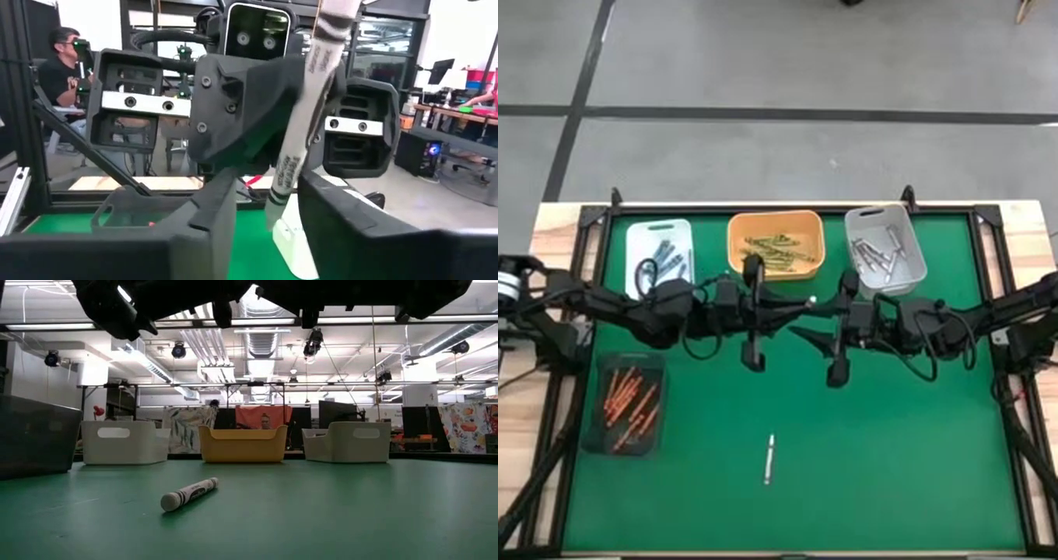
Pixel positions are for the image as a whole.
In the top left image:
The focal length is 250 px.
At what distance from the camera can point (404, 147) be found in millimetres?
3148

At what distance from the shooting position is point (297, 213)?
486mm

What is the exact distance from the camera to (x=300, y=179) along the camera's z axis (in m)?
0.100

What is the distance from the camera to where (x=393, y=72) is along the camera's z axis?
5013mm

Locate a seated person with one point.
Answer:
(59, 70)

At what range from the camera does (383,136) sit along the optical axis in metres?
0.162

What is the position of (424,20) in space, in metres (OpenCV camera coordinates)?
(3.360, -2.242, 4.741)

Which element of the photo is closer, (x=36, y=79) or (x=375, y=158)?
(x=375, y=158)

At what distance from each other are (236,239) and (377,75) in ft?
17.888

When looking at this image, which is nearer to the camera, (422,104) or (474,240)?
(474,240)

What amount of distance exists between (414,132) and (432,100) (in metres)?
0.560

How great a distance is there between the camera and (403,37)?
190.98 inches

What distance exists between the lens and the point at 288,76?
78 mm

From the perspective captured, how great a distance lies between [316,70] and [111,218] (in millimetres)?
479

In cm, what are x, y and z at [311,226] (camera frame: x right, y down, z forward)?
(2.3, 3.1, 8.9)

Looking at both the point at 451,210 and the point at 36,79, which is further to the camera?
the point at 451,210

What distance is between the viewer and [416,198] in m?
2.422
